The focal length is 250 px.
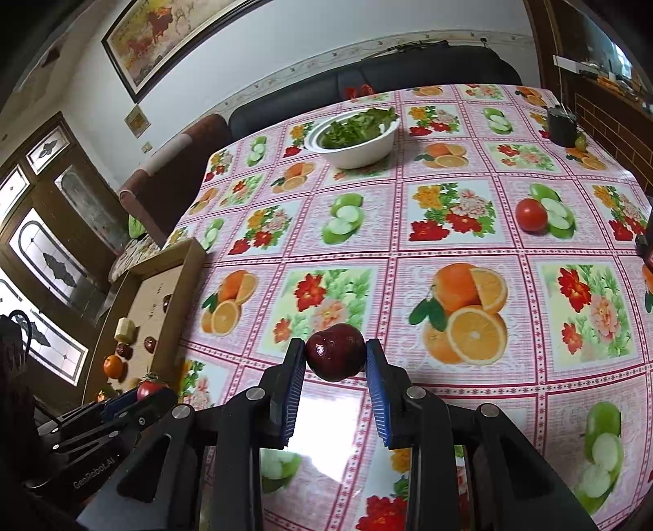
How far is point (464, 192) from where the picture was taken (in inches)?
9.60

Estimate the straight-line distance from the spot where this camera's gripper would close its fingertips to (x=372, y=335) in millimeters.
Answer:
68

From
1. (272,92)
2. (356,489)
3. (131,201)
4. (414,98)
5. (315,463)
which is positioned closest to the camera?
(356,489)

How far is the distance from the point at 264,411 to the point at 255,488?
0.030 meters

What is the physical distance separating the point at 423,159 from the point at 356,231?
0.161 m

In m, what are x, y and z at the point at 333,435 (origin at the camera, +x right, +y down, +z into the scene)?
(0.000, 0.107, 0.151)

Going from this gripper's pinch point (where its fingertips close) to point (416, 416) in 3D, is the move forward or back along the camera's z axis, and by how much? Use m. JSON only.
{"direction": "back", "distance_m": 0.063}

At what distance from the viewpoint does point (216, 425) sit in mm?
63

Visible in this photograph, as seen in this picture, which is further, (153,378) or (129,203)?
(129,203)

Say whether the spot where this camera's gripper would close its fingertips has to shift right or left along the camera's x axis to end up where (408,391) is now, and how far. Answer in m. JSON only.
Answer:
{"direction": "right", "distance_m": 0.024}

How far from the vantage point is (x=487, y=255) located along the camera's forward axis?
192mm

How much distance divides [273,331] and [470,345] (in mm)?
169

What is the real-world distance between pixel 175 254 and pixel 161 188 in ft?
3.826

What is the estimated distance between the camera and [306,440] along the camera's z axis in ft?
0.506

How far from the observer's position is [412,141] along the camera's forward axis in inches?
13.68

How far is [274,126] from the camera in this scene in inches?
19.50

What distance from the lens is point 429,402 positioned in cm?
6.8

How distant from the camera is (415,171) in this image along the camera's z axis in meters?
0.292

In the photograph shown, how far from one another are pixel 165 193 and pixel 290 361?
5.032 feet

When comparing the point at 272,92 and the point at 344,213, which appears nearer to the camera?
the point at 344,213

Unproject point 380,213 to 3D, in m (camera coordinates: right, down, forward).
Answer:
(0.052, -0.075, 0.269)

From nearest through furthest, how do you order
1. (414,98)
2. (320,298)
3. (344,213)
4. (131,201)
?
(320,298)
(344,213)
(414,98)
(131,201)

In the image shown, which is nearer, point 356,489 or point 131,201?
point 356,489

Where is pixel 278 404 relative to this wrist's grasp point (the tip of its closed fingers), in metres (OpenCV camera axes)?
(-0.018, 0.002, -0.059)

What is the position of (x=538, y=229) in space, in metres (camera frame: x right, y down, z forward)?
(0.193, -0.048, 0.174)

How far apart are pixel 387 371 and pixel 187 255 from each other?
0.319 metres

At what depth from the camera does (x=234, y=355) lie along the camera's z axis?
0.735 feet
